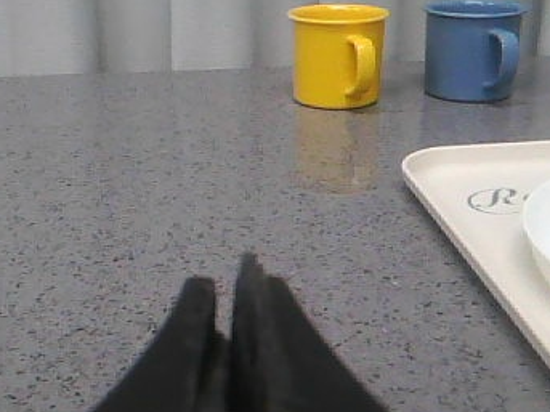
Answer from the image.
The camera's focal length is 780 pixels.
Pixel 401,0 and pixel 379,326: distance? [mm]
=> Around 488 mm, point to point.
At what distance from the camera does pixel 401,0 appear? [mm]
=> Somewhere near 731 mm.
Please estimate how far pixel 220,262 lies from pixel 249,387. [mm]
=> They're about 265 mm apart.
